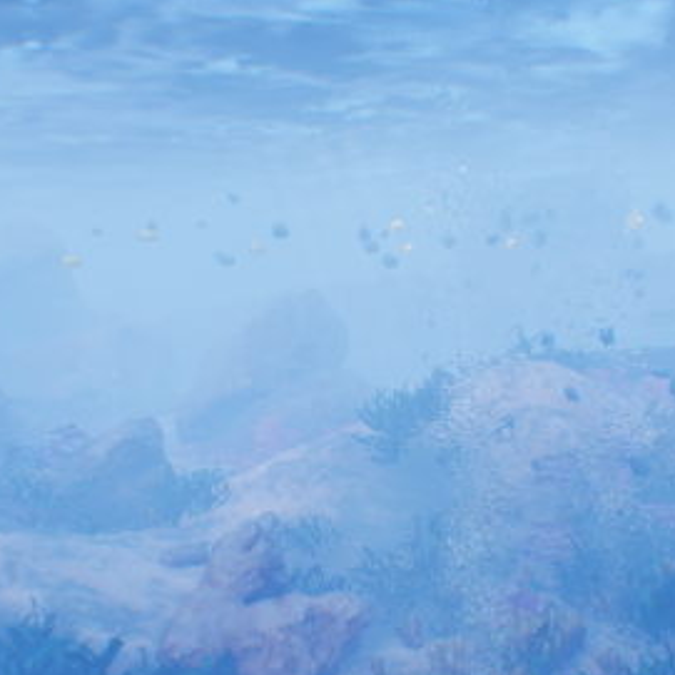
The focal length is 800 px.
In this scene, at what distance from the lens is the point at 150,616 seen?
47.0ft

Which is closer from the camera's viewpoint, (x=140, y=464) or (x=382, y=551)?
(x=382, y=551)

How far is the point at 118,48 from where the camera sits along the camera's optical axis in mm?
22083

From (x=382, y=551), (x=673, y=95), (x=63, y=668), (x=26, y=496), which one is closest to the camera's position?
(x=63, y=668)

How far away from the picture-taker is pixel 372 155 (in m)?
45.0

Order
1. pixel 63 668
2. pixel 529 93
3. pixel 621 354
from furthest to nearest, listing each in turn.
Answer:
pixel 529 93 > pixel 621 354 > pixel 63 668

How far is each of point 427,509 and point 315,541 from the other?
9.18ft

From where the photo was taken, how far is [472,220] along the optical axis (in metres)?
49.5

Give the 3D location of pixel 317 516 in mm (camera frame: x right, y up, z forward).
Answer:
(-454, -4182, 17828)

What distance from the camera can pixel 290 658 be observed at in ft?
40.1

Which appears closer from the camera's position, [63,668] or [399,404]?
[63,668]

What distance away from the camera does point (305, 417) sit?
1084 inches

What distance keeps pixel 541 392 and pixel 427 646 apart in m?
9.80

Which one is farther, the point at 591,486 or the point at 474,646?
the point at 591,486

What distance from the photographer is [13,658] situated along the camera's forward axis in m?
11.6

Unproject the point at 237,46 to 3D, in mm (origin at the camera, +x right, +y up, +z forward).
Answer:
(-2706, 7708, 22673)

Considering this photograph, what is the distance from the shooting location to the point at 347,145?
40962 millimetres

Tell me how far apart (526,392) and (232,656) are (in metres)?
11.2

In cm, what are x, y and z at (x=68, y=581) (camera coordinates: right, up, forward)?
(-516, -474, 1479)

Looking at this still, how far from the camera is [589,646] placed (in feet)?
42.5

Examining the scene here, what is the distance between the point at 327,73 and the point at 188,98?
5.19 meters

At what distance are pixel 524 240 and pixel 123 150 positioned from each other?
23113 mm

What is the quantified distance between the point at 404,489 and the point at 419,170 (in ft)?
121
